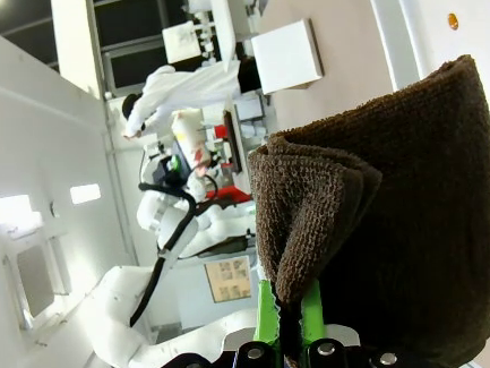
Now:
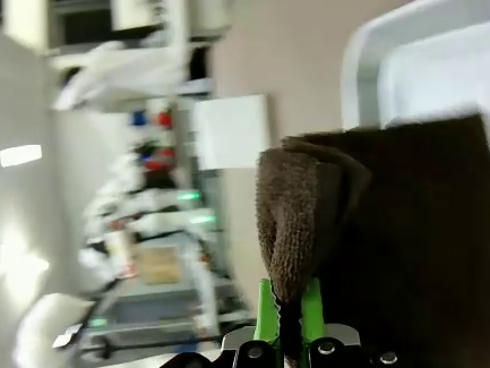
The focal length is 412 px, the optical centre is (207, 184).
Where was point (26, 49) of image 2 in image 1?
[83, 92]
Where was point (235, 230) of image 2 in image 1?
hidden
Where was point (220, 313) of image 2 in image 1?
hidden
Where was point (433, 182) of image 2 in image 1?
moved
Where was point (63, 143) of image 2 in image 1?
[126, 182]
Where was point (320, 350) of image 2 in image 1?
on the gripper
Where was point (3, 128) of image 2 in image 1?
[67, 166]
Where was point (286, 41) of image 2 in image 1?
out of view
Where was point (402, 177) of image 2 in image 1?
moved
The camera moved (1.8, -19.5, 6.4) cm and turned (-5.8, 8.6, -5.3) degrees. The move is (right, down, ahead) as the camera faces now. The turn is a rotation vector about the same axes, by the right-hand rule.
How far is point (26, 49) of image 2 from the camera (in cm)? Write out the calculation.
Match in image 1: (83, 92)
Lens distortion: too large to triangulate
Depth: about 481.8 cm
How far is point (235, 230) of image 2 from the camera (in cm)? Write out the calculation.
Match in image 1: hidden, so can't triangulate
Depth: about 93.6 cm
